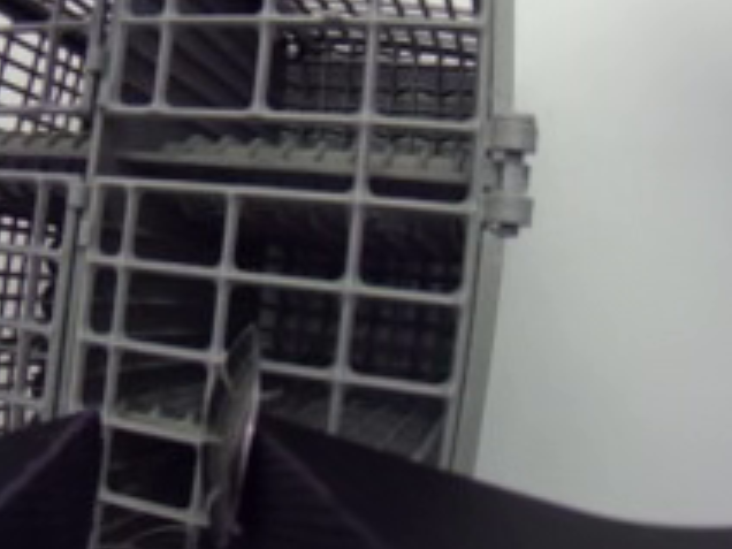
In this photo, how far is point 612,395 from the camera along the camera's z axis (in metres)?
0.232

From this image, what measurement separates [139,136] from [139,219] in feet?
0.054

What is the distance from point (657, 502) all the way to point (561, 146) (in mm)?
114

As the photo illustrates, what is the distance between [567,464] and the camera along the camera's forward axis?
233 millimetres

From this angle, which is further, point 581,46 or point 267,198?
point 581,46

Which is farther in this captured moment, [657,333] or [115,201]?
[657,333]

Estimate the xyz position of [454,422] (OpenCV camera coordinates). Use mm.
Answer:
(15, 23, 124)

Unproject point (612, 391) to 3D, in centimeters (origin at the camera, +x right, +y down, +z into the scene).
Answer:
(7.7, 3.6, 23.2)

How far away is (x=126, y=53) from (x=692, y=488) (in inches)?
8.03

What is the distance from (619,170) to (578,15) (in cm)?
5.1

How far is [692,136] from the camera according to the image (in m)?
0.230

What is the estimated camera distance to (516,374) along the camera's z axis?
23.8 centimetres

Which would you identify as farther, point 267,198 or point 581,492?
point 581,492

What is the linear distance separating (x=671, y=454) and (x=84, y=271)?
18.3 cm

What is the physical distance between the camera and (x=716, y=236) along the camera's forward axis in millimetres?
228

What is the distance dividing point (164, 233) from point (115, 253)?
0.052 feet

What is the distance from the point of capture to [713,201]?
228 mm

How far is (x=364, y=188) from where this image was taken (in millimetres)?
132

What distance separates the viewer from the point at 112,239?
0.465ft

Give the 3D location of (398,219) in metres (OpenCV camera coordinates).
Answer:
(0.006, -0.009, 0.136)

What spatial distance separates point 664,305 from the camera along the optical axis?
9.06 inches
